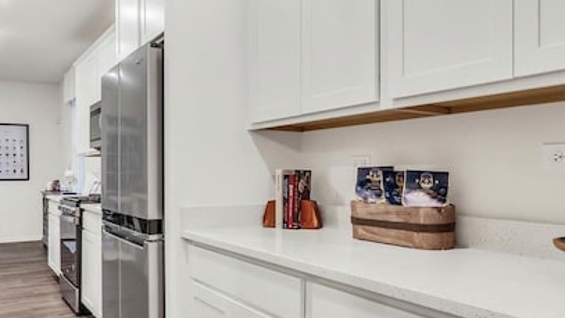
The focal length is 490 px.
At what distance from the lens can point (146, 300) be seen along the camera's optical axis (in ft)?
6.88

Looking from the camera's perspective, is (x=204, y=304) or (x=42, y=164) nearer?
(x=204, y=304)

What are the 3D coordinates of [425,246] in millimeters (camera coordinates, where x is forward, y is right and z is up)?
(1505, 437, -268)

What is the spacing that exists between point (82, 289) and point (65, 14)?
2.55 metres

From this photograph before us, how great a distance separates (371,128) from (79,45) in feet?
15.2

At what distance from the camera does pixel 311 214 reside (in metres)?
2.04

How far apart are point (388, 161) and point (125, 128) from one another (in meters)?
1.23

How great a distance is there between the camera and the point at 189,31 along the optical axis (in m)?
2.07

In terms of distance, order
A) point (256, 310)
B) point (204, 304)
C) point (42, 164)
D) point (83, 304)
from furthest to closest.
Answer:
point (42, 164), point (83, 304), point (204, 304), point (256, 310)

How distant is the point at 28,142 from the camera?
25.5ft

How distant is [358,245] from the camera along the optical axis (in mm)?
1616

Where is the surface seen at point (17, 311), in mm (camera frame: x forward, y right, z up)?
(3751, -2082, -1199)

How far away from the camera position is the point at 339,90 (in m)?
1.69

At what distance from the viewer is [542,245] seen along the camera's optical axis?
4.52 feet

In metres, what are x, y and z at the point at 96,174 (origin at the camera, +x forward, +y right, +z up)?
(5.70, -2.20, -0.18)

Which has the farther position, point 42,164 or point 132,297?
point 42,164

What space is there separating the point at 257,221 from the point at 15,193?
687cm

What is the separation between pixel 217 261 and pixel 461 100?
3.31 feet

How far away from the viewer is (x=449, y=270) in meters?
1.21

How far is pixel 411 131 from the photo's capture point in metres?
1.83

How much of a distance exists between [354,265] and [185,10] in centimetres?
134

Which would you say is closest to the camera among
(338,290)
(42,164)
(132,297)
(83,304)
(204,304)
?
(338,290)

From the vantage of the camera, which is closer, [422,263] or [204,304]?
[422,263]
